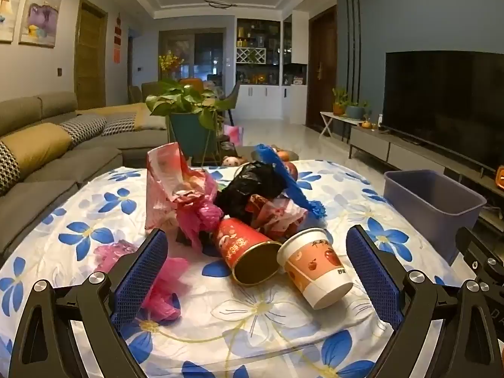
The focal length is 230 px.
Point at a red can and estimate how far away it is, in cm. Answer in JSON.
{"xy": [246, 249], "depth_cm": 24.6}
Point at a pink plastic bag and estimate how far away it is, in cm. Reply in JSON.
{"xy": [163, 288], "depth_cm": 22.6}
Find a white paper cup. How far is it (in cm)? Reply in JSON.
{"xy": [315, 273], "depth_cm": 22.1}
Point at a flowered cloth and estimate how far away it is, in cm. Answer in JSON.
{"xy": [260, 343], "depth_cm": 18.4}
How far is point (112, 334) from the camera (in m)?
0.042
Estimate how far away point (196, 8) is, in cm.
400.0
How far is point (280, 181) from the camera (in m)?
0.336
